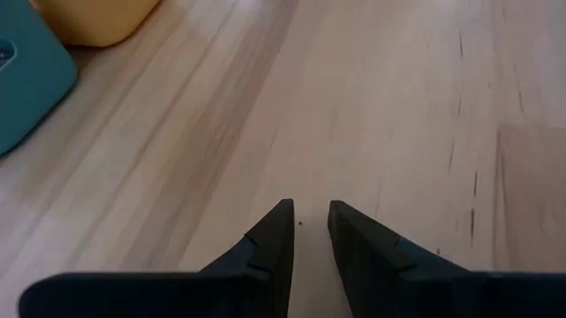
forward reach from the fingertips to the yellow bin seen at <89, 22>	12 centimetres
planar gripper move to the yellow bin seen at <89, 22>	14 centimetres to the left, 8 centimetres up
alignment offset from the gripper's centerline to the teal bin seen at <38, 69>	16 centimetres to the left, 5 centimetres up
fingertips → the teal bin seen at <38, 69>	18 centimetres
